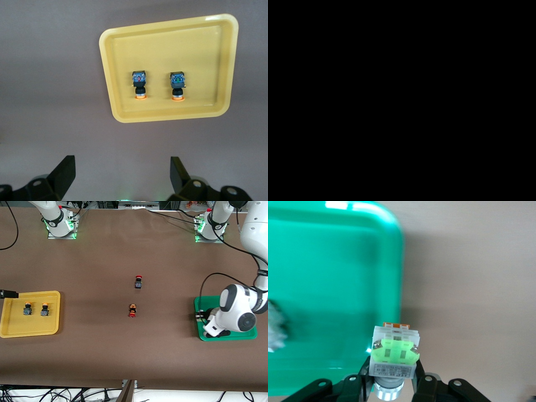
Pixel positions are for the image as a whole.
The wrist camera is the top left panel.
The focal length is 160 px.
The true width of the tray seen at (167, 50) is 34 centimetres.
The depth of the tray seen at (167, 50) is 43 centimetres.
